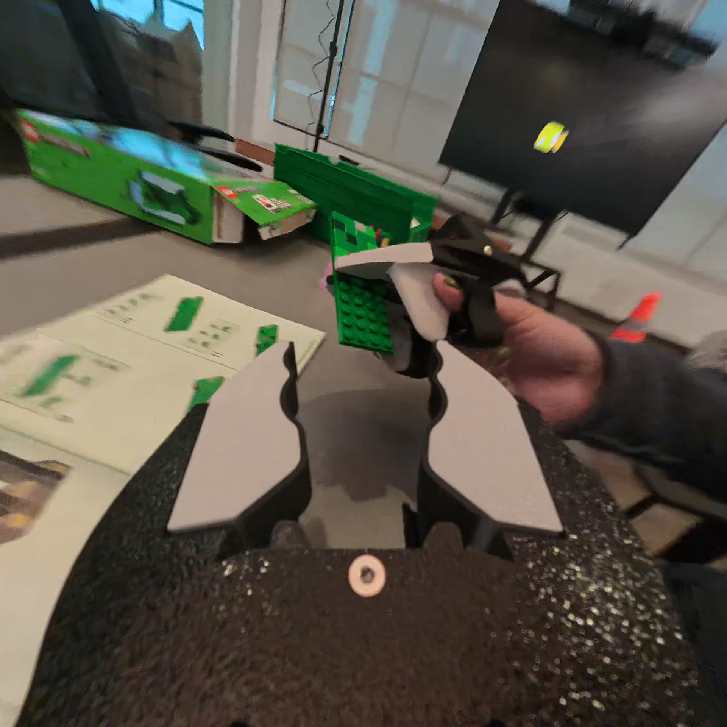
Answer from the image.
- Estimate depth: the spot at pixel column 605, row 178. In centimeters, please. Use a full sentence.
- In camera coordinates, the spot at pixel column 605, row 178 has a depth of 228.6 centimeters.
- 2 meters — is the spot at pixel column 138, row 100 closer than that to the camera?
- No.
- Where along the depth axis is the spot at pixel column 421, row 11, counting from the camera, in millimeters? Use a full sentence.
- The spot at pixel column 421, row 11 sits 3006 millimeters from the camera.
